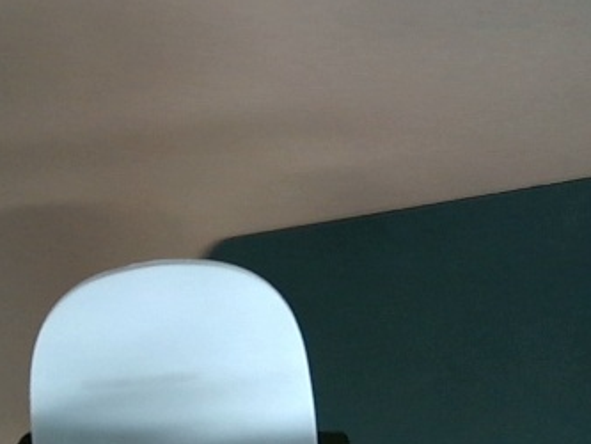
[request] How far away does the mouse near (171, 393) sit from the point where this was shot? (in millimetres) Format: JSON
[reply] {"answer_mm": 146}
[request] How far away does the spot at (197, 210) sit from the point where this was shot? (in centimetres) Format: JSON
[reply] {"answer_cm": 22.0}
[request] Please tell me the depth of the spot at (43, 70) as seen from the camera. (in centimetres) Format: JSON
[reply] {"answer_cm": 19.2}
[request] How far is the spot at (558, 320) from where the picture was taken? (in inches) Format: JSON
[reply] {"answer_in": 10.5}
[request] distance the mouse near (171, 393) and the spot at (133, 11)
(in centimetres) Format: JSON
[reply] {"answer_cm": 10.9}
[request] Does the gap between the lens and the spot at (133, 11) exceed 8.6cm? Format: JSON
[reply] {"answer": true}
